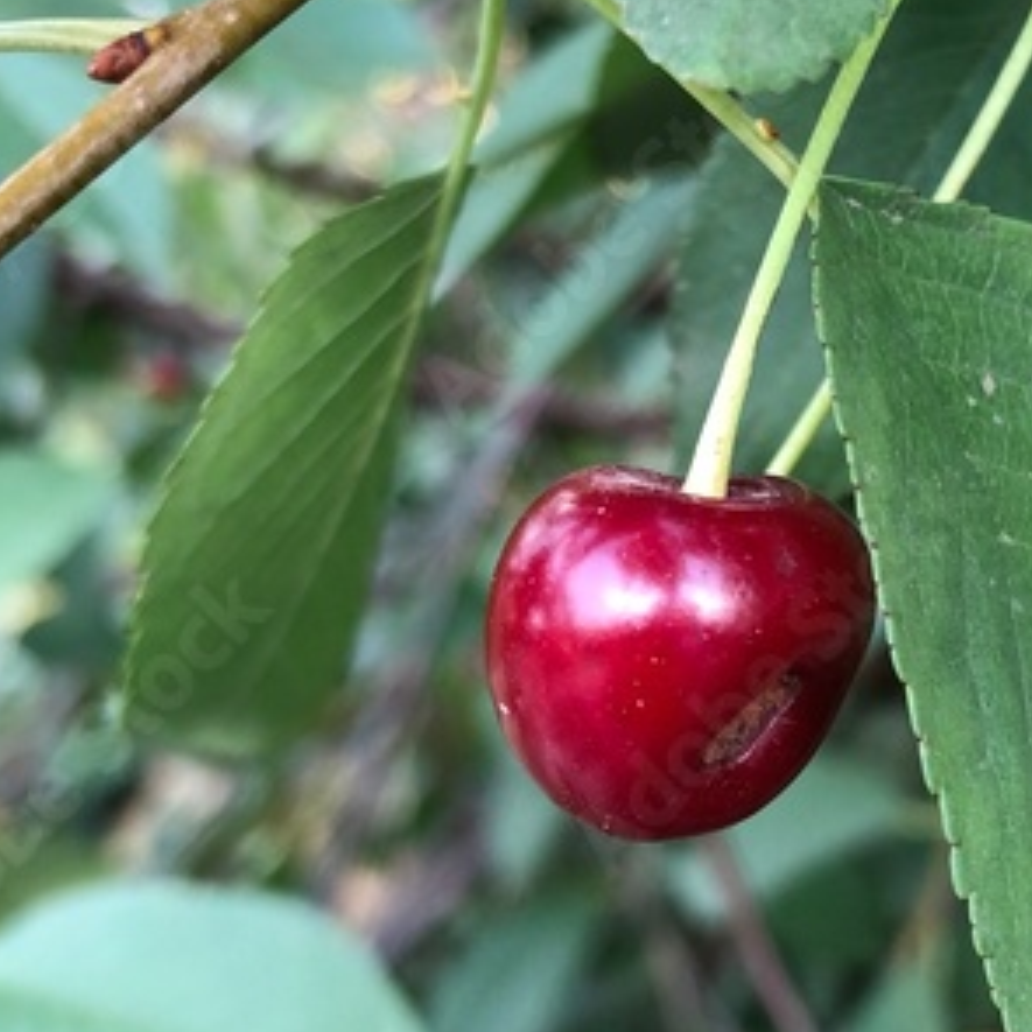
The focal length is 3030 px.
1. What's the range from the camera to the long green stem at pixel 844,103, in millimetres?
Its depth is about 160 millimeters.
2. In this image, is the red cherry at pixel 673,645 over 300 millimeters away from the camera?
No
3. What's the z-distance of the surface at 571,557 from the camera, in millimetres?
161 millimeters, roughly.
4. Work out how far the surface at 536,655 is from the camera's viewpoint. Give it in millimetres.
Maybe 162 millimeters.
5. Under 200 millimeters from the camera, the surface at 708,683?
Yes
